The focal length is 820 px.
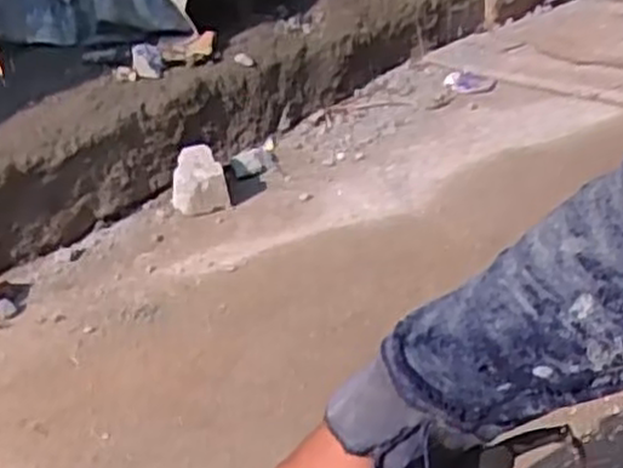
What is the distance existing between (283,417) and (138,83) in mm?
711

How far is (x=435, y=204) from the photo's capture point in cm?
131.6

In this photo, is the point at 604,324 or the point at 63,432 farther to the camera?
the point at 63,432

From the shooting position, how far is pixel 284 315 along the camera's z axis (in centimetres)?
109.1

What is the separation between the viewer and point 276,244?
125.7 cm

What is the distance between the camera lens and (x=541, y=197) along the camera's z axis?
51.74 inches

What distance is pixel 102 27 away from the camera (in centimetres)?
160.1

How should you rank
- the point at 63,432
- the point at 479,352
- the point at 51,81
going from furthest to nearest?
the point at 51,81 → the point at 63,432 → the point at 479,352

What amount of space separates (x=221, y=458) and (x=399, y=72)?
104.0cm

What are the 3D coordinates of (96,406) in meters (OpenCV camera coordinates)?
(-0.258, 0.207, 0.975)

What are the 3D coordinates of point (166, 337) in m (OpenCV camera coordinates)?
(-0.191, 0.138, 1.082)

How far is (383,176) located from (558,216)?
3.205 ft

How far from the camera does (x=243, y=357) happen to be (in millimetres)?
1029

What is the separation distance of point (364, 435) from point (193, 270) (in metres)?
0.79

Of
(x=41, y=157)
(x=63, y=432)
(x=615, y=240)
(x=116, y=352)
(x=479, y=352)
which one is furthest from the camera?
(x=41, y=157)

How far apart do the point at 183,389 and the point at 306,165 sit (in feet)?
1.97

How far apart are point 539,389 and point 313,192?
3.240 feet

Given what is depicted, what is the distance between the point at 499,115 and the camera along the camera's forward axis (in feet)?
5.05

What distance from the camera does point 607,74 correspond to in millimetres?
1595

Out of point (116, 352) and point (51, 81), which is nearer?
point (116, 352)

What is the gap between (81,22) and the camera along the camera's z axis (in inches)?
63.04

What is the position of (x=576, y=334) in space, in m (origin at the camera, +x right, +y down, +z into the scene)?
(0.131, 0.050, 0.405)

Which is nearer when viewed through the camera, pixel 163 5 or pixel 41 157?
pixel 41 157
